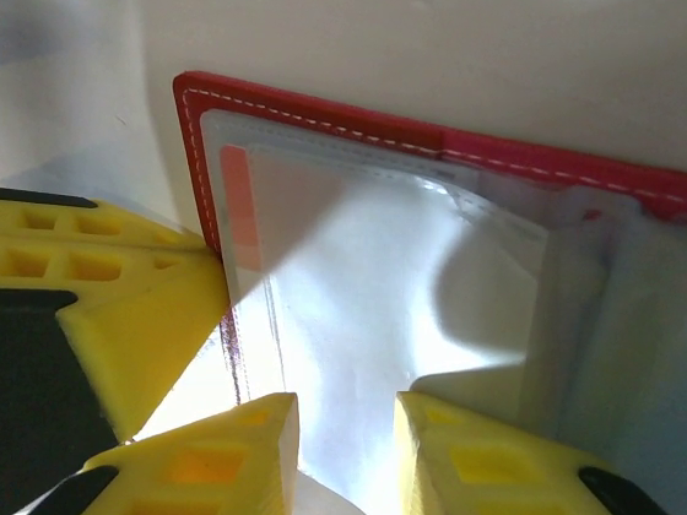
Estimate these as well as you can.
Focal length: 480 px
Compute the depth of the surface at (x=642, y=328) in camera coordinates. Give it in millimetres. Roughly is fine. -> 62 mm
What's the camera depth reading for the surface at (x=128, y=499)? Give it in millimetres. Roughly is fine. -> 58 mm
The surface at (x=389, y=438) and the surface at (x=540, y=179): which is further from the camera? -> the surface at (x=389, y=438)
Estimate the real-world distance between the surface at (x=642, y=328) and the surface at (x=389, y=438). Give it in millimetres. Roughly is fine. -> 61 mm
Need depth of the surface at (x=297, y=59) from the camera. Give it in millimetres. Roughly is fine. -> 76 mm
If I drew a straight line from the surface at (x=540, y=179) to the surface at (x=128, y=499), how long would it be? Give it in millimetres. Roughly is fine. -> 64 mm
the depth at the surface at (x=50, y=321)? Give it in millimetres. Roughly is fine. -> 82 mm
